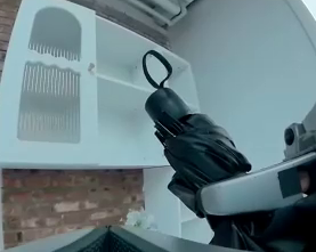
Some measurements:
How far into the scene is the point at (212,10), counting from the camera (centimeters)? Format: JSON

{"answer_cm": 151.0}

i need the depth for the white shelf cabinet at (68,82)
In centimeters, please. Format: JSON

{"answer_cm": 48.4}

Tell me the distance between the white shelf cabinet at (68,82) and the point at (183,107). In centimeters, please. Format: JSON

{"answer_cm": 43.7}

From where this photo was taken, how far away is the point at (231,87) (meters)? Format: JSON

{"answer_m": 1.362}

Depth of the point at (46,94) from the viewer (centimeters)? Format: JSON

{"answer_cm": 42.3}

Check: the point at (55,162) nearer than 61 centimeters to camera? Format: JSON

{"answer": true}

